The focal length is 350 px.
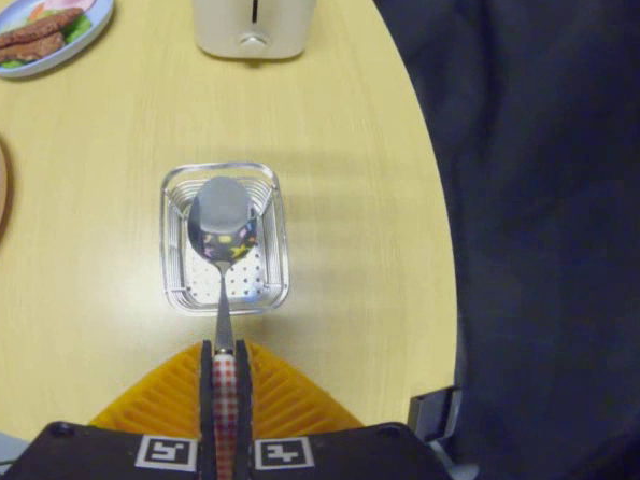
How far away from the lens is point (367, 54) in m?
0.38

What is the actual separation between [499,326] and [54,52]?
1029 mm

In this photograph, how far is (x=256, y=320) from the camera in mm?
298

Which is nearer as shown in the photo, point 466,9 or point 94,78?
point 94,78

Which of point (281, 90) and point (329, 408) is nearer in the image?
point (329, 408)

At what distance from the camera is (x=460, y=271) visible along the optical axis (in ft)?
2.96

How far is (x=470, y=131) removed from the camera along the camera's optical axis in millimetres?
774

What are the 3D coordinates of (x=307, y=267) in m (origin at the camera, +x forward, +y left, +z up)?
(0.317, 0.011, -0.029)

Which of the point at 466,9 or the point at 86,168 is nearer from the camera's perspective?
the point at 86,168

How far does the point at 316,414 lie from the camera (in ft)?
0.31

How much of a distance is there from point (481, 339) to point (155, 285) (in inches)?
32.57

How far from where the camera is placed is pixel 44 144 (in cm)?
26.5

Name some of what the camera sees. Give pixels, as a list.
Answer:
- spoon (223, 224)
- wire cutlery holder (176, 273)

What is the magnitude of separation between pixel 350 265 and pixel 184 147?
20.7 cm

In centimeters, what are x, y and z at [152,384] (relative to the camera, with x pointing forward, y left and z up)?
(10.1, 5.4, -6.0)

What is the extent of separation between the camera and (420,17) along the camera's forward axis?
65.3 cm

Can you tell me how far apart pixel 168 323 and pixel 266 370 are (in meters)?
0.20

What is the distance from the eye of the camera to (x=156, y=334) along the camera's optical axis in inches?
10.80
